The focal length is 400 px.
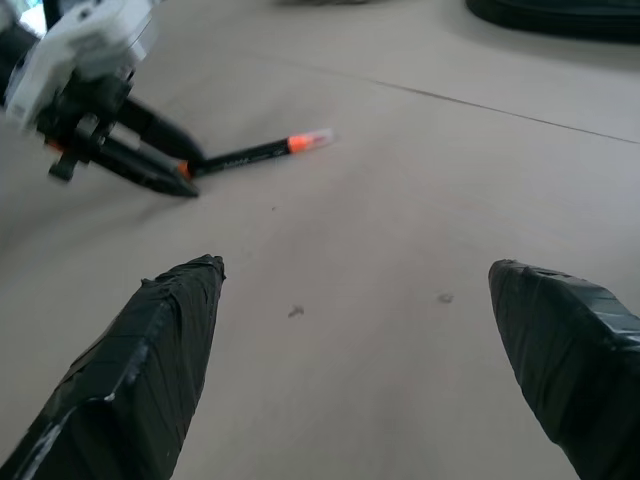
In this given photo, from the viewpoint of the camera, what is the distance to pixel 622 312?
2.55 inches

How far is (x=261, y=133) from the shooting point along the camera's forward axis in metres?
0.307

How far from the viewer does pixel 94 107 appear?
0.746 ft

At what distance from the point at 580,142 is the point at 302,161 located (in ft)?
0.568

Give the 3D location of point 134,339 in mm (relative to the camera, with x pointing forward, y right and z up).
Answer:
(60, -28, -15)

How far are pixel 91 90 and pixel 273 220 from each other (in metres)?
0.128

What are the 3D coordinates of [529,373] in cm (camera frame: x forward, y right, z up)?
(8.1, 4.4, -2.8)

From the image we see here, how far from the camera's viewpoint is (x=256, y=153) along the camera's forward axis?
0.913 ft

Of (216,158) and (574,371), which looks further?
(216,158)

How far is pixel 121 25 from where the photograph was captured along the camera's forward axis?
19.8 cm

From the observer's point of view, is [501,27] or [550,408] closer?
[550,408]

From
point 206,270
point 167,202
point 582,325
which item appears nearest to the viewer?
point 582,325

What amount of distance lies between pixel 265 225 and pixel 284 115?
11.6cm

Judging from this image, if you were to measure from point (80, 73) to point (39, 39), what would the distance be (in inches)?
1.50

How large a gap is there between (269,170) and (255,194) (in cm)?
2.4

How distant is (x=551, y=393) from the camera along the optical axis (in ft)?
0.241

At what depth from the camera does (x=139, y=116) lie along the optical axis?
0.879 ft

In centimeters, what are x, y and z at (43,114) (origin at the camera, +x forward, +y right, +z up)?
(21.9, -15.5, 7.1)

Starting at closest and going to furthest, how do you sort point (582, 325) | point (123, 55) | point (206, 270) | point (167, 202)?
point (582, 325) < point (206, 270) < point (123, 55) < point (167, 202)

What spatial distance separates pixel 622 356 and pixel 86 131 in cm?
26.3

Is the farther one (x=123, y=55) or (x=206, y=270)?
(x=123, y=55)

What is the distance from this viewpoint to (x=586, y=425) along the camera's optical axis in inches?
2.56

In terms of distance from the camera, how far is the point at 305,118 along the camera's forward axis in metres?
0.308
